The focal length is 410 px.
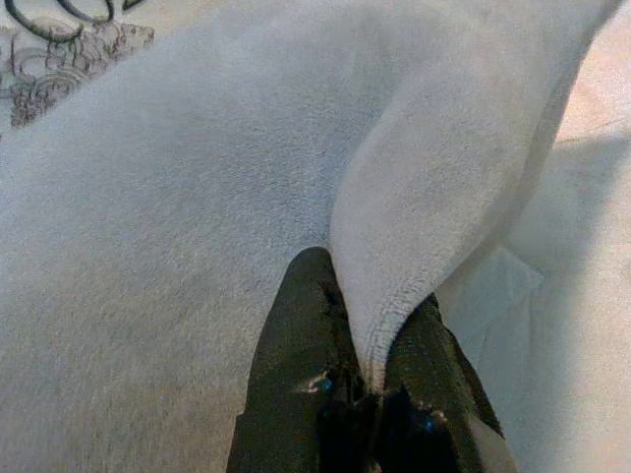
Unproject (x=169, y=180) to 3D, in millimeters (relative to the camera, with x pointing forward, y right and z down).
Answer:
(104, -37, -14)

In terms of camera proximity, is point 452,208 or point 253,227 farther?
point 253,227

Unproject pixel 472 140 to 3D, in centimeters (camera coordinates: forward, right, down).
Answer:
(9.5, 3.6, -2.2)

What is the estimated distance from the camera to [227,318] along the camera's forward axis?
0.09 meters

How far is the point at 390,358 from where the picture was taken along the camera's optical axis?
6.2 centimetres

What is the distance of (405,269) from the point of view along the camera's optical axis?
0.07m

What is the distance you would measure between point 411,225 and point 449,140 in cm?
3.0

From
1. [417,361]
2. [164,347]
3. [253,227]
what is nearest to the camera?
[417,361]

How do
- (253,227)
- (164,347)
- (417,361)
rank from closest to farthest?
(417,361), (164,347), (253,227)

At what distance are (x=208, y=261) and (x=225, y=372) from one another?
0.096ft

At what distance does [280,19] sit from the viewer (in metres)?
0.13

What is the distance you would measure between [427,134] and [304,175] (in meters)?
0.03

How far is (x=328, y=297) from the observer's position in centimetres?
7.0

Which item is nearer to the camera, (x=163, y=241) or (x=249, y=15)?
(x=163, y=241)

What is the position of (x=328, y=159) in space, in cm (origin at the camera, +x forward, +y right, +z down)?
(11.3, 0.3, -2.1)

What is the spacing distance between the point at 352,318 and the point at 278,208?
0.05 meters

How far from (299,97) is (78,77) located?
1.095 ft

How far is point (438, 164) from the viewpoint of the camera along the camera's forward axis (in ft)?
0.30

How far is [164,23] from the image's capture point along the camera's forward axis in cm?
43.7

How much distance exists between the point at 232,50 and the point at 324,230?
6.0 centimetres

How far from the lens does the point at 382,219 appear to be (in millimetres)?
86

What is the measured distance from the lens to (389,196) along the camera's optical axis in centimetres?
9.0
